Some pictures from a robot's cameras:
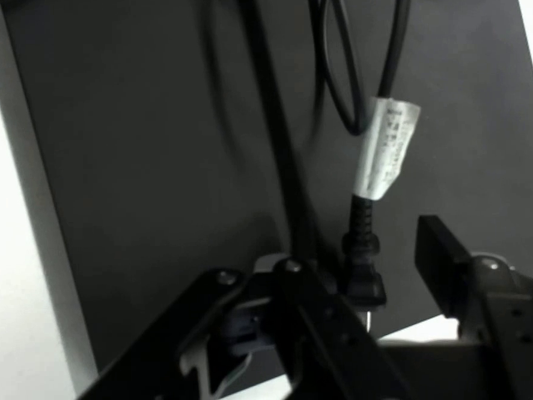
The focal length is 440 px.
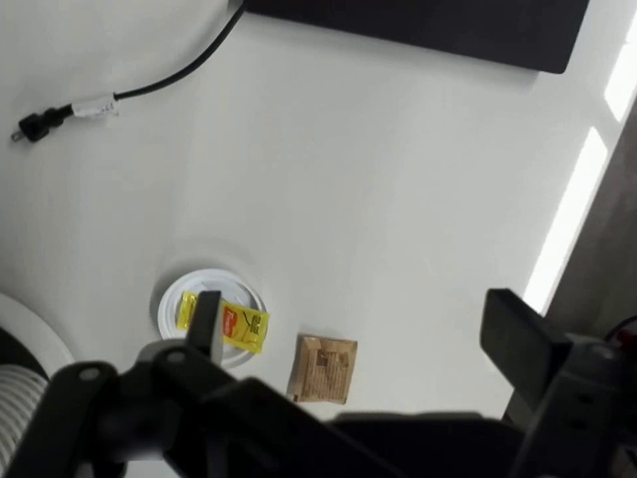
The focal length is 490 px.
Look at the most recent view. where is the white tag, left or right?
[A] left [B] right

A

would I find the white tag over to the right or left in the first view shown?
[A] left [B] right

B

